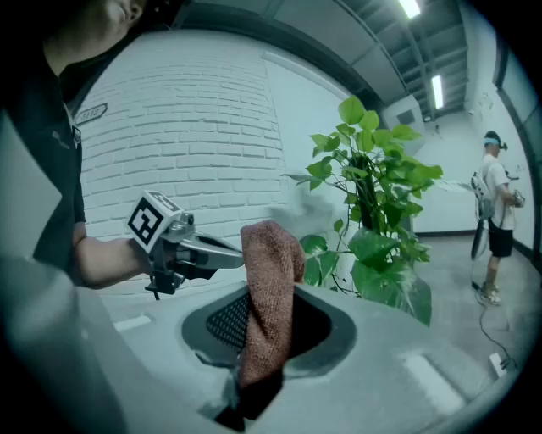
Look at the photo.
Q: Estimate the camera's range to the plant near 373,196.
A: 18 in
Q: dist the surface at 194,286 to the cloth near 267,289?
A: 22 in
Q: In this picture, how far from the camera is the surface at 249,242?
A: 4 in
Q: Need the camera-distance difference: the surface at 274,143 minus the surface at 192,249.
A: 21 in
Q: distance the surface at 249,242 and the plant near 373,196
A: 23 in
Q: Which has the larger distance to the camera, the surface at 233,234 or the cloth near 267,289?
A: The surface at 233,234
